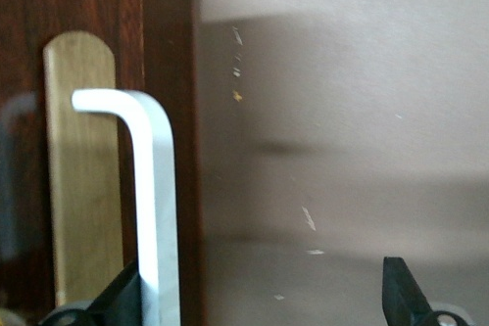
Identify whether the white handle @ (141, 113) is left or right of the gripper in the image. left
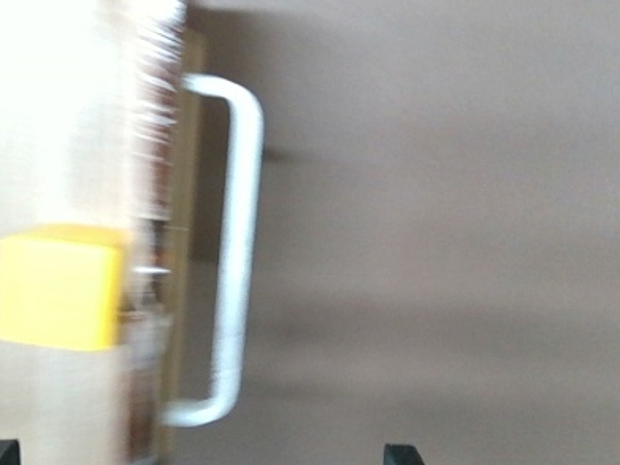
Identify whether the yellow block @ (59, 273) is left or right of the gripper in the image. left
